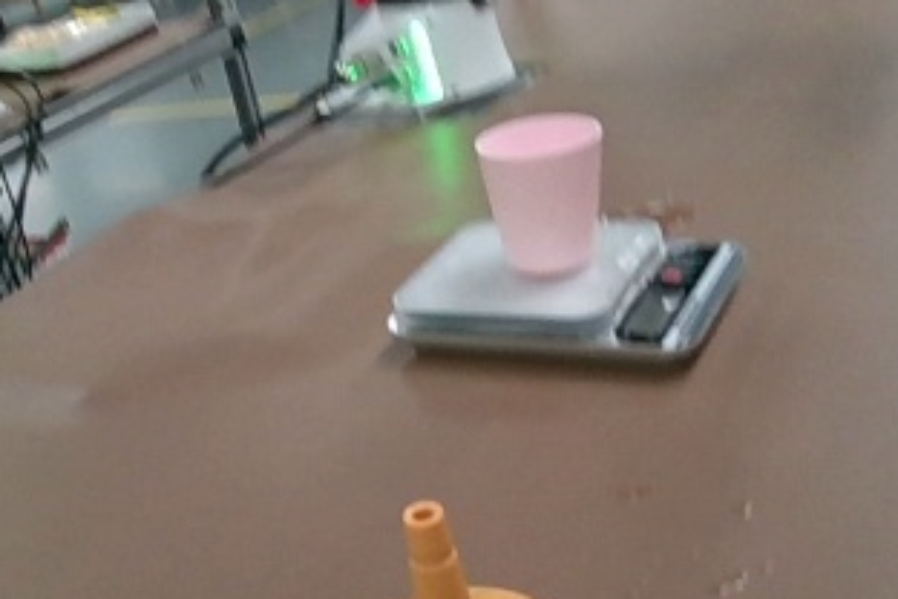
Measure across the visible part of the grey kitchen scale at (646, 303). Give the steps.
Actual size ≈ 20.0 cm
Edges: (409, 279), (728, 298)
Size in pixels = sqrt((728 - 409)^2 + (298 - 279)^2) = 320 px
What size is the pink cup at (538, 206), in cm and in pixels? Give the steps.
Actual size ≈ 10.4 cm
Edges: (538, 116), (538, 275)
Size in pixels = 275 - 116 = 159 px
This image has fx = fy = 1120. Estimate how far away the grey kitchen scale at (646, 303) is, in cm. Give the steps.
Distance = focal length * actual size / size in pixels = 1120 * 20.0 / 320 = 70.0 cm
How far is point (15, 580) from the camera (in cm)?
60.5
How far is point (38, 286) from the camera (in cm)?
101.2
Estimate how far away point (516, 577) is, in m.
0.52
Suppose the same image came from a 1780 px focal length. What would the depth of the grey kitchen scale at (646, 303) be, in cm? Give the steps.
Distance = focal length * actual size / size in pixels = 1780 * 20.0 / 320 = 111.2 cm
